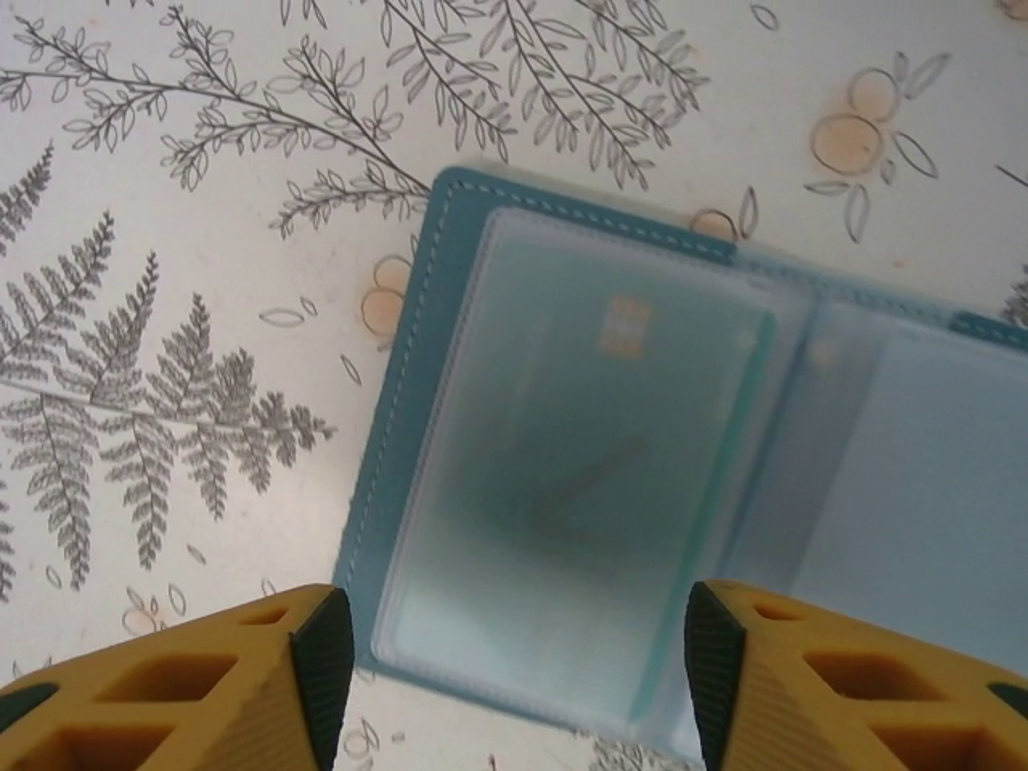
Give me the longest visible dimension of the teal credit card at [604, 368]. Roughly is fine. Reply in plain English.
Physically, the teal credit card at [604, 368] is about 10 centimeters in length.

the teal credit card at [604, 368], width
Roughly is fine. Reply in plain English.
In reality, the teal credit card at [604, 368] is 6 centimeters wide.

